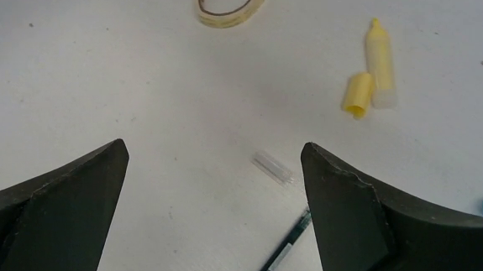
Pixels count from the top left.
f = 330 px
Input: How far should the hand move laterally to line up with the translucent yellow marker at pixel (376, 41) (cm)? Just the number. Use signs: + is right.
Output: +16.4
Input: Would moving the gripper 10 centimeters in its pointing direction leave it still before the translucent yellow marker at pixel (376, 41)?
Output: Yes.
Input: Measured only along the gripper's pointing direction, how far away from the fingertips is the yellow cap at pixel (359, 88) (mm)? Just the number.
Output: 144
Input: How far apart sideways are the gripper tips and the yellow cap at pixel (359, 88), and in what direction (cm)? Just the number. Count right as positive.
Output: +13.7
